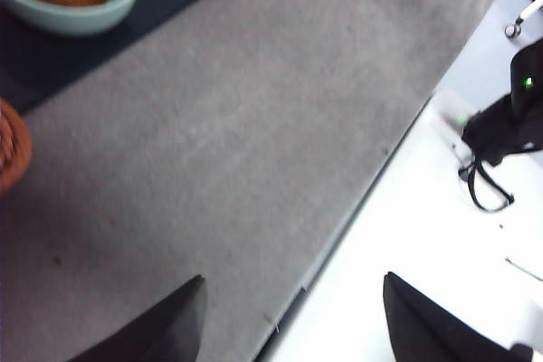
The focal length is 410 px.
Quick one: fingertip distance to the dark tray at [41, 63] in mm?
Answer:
318 millimetres.
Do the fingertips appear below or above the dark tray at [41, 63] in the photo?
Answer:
Below.
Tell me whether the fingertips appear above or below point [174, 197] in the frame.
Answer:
Below.
